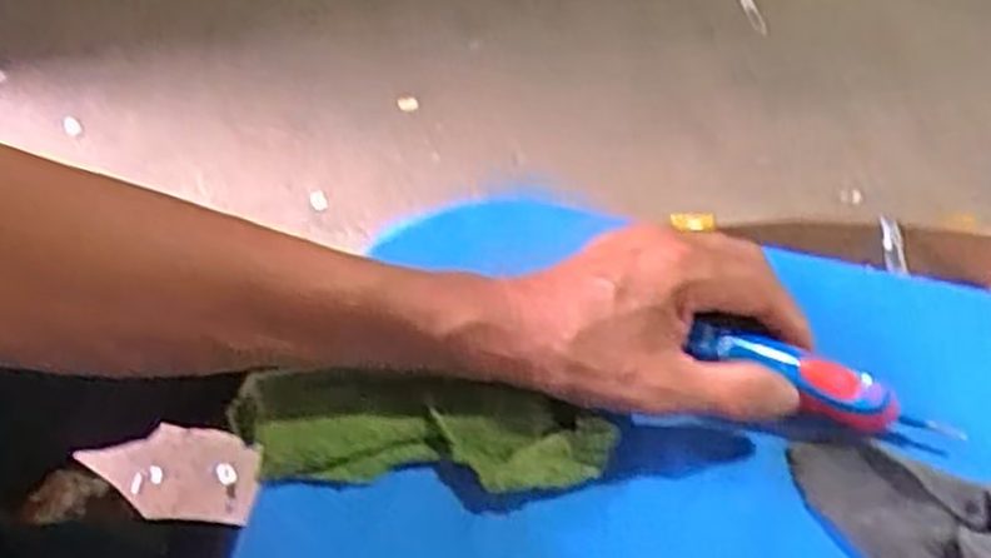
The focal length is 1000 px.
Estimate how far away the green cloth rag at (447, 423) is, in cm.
45.2
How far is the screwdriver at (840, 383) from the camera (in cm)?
45.6
